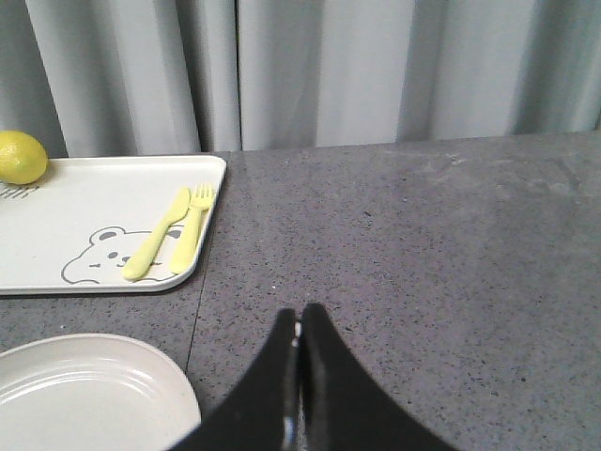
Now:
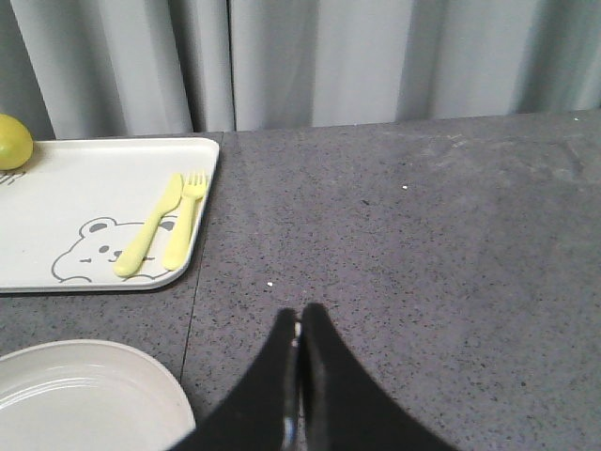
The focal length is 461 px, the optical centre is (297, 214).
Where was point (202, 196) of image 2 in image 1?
[208, 208]
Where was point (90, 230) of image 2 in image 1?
[100, 238]
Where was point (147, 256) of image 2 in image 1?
[155, 262]
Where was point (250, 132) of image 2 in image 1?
[256, 151]
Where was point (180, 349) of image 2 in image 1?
[185, 347]
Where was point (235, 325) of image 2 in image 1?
[239, 325]
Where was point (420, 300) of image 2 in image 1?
[420, 302]
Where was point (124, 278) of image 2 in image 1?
[132, 281]
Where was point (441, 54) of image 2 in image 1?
[439, 77]
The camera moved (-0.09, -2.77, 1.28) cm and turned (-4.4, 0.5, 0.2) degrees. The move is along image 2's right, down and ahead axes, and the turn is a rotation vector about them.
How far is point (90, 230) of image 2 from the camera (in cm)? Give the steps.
Same point in image 1: (100, 238)
Lens distortion: small
Corrected for the turn = (100, 238) rotated by (4.4, -0.5, -0.2) degrees = (95, 203)
Parallax in y = 203 - 230 = -27 px
Pixels from centre = 203 - 214 = -11 px
Depth = (focal length * move down - pixels from centre * move ahead) / parallax = (461 * (-2.77) - (-11) * 1.28) / (-27) = (-1276.97 - (-14.08)) / (-27) = -1262.89 / (-27) = 46.8 cm
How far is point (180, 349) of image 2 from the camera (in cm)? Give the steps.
Same point in image 1: (185, 347)
Lens distortion: small
Corrected for the turn = (185, 347) rotated by (4.4, -0.5, -0.2) degrees = (183, 310)
Parallax in y = 310 - 349 = -39 px
Pixels from centre = 310 - 214 = 96 px
Depth = (focal length * move down - pixels from centre * move ahead) / parallax = (461 * (-2.77) - 96 * 1.28) / (-39) = (-1276.97 - 122.88) / (-39) = -1399.85 / (-39) = 35.9 cm
